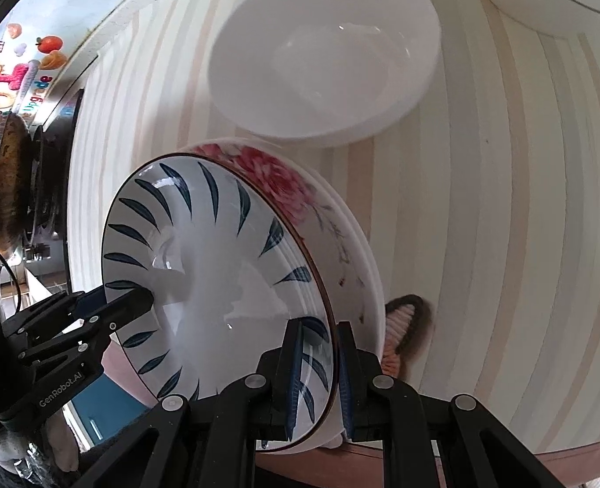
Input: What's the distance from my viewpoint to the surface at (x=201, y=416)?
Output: approx. 6.3 centimetres
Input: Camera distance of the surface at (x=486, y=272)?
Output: approx. 12.9 centimetres
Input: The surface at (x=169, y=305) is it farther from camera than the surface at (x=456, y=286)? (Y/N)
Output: Y
